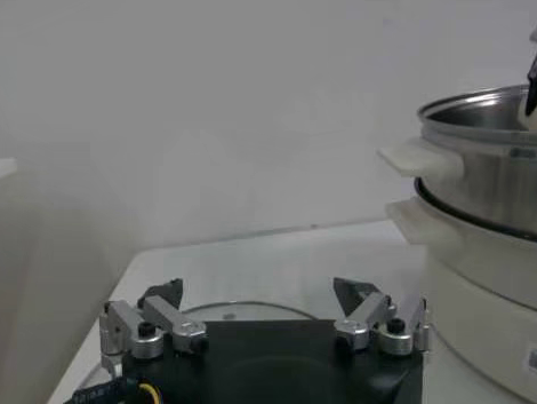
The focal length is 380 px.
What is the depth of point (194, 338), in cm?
16.0
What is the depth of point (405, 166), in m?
0.293
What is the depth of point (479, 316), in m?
0.299
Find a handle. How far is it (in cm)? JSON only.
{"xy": [417, 158], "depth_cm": 29.9}
